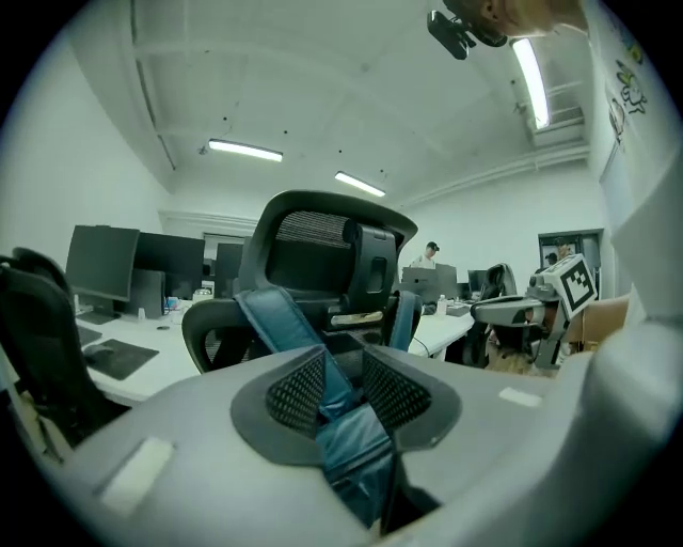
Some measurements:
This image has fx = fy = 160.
- Pick the nearer of the surface at column 297, row 136 and the surface at column 384, row 187.
- The surface at column 297, row 136.
- Pick the nearer of the surface at column 406, row 189 and the surface at column 290, row 202.
- The surface at column 290, row 202.
- Pick the nearer of the surface at column 409, row 175 and the surface at column 239, row 147.
- The surface at column 239, row 147.
- What is the distance between the camera and the surface at column 473, row 200?
- 2.24m.
